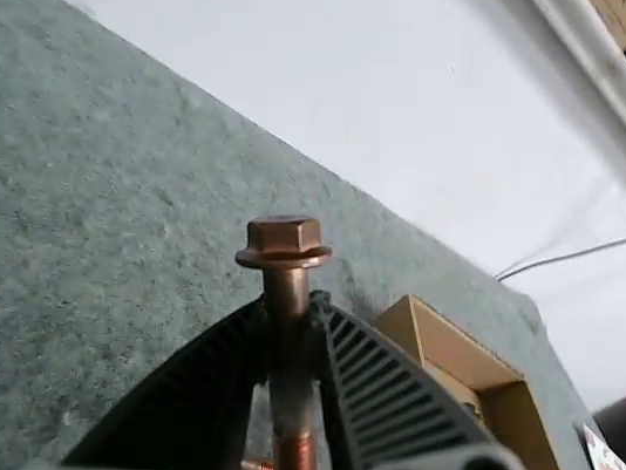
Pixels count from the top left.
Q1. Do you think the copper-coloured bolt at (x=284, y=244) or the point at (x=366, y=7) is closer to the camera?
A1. the copper-coloured bolt at (x=284, y=244)

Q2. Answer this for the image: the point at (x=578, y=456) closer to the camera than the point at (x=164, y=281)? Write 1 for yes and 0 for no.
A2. 0

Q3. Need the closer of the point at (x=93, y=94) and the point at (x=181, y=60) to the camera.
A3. the point at (x=93, y=94)

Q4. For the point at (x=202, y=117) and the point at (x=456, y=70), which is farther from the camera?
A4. the point at (x=456, y=70)

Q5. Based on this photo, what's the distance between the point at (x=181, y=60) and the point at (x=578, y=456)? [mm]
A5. 532 millimetres

